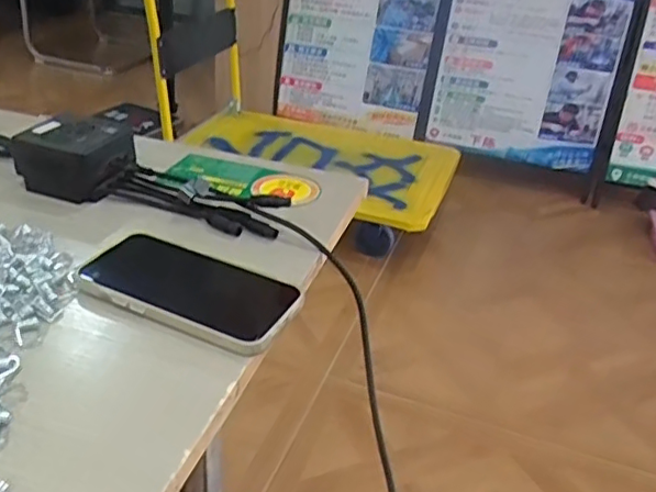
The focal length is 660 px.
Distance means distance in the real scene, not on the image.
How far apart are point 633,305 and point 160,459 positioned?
5.371ft

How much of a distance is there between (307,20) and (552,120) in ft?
3.00

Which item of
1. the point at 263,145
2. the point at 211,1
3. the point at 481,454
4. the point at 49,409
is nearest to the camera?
the point at 49,409

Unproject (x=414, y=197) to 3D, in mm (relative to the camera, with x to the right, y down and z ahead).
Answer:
(238, -135, 1840)

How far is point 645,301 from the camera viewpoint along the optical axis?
67.78 inches

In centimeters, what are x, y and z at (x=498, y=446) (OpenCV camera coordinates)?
(32.2, 38.1, 127.5)

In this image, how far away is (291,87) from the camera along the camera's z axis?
2518 millimetres

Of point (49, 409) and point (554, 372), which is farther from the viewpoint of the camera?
point (554, 372)

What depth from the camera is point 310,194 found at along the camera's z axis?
0.59 m

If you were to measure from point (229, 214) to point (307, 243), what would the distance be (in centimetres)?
7.2

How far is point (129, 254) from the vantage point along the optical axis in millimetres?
467

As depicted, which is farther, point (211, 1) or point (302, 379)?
point (211, 1)

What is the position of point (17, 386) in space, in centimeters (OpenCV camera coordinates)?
(-17.3, 7.8, 35.8)

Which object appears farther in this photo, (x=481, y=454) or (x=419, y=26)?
(x=419, y=26)

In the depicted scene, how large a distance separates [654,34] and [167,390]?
7.055ft

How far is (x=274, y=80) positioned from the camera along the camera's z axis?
262.0 centimetres

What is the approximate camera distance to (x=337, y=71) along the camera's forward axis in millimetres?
2406

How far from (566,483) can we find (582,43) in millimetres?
1507

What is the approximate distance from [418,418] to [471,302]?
0.52 m

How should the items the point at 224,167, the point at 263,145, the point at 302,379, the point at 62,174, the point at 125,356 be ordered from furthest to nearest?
the point at 263,145
the point at 302,379
the point at 224,167
the point at 62,174
the point at 125,356

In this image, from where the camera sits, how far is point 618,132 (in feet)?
6.90

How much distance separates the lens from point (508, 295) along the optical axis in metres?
1.76

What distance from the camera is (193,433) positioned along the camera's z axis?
344 millimetres
